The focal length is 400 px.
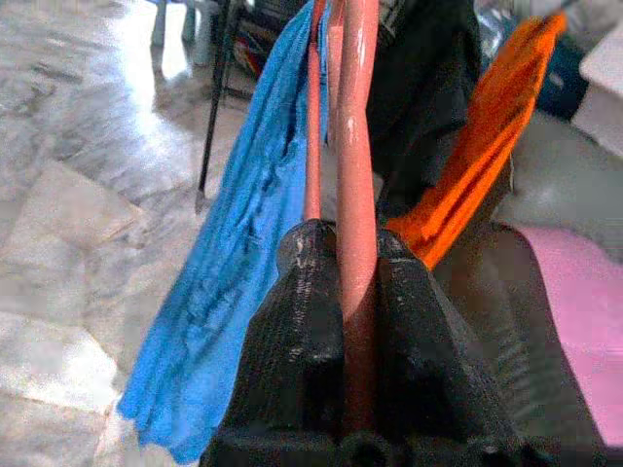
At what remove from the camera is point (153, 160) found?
4.041 ft

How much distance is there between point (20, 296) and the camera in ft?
2.643

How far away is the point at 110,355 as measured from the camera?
77.8 centimetres

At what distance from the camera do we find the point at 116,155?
1.192 meters

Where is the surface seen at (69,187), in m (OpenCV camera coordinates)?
(-0.634, -0.115, 1.042)

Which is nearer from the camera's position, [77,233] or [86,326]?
[86,326]

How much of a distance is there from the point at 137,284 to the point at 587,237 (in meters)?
0.980

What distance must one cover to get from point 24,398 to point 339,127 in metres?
0.848

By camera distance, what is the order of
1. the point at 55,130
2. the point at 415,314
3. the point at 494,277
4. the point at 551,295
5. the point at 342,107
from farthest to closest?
the point at 55,130 → the point at 494,277 → the point at 551,295 → the point at 342,107 → the point at 415,314

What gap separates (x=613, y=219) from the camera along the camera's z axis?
2.678ft

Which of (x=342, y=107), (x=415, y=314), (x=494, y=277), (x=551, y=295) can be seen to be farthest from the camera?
(x=494, y=277)

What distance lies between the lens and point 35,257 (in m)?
0.873

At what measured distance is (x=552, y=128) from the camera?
0.872 m

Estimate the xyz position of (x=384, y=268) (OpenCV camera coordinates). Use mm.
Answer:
(13, 7, 72)

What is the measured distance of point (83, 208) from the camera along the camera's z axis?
1006mm

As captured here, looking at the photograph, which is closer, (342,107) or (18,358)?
(342,107)

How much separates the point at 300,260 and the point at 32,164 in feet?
4.092

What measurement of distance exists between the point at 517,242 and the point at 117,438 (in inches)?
31.55

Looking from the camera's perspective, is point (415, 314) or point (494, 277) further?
point (494, 277)

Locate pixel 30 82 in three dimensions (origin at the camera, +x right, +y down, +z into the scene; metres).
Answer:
(-0.925, -0.493, 1.311)

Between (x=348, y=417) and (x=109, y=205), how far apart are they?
112.0cm

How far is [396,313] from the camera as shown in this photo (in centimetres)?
6.2

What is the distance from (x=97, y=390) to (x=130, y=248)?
34.7 cm
